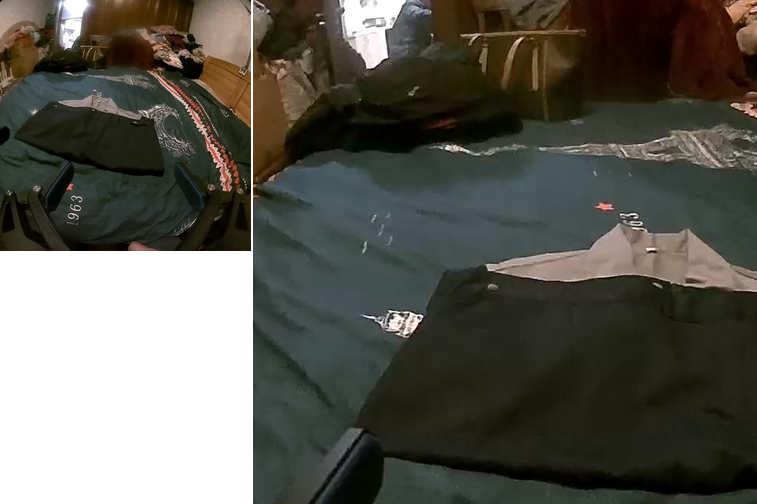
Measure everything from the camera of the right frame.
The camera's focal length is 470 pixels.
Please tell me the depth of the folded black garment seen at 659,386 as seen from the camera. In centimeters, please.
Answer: 36.5 cm
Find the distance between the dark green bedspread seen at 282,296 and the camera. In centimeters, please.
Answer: 54.1 cm
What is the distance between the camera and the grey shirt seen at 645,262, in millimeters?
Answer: 558 mm
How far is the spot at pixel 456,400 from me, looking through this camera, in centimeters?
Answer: 37.4 cm
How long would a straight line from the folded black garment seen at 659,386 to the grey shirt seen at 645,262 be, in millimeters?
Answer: 223 mm
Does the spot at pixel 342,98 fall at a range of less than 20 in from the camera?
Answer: no
